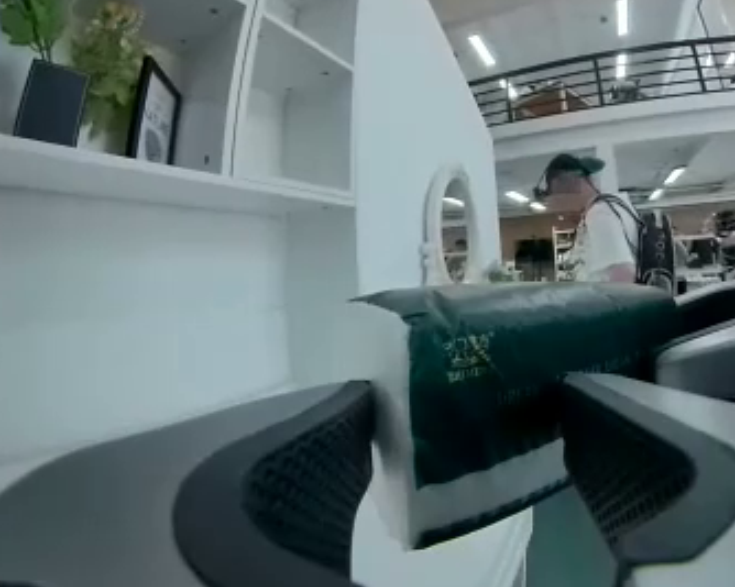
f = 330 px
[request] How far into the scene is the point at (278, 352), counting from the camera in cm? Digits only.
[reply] 88.0
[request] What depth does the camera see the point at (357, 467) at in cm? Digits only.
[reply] 9.8
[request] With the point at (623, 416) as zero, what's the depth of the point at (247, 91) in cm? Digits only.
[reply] 43.9
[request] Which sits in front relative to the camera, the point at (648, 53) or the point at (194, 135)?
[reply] point at (194, 135)
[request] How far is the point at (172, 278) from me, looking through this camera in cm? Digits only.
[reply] 67.3
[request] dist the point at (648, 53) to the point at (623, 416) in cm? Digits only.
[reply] 542.8
